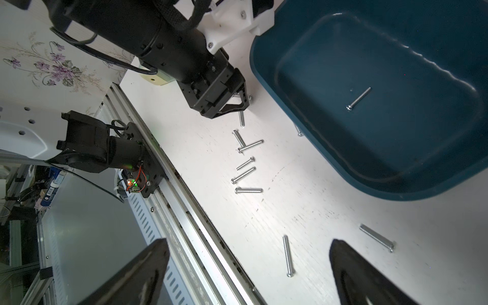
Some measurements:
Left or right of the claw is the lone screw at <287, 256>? It's right for the lone screw at <287, 256>.
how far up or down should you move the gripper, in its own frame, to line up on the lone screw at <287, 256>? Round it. Move the gripper 12 centimetres down.
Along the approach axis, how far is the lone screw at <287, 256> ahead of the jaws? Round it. That'd be 8 centimetres.
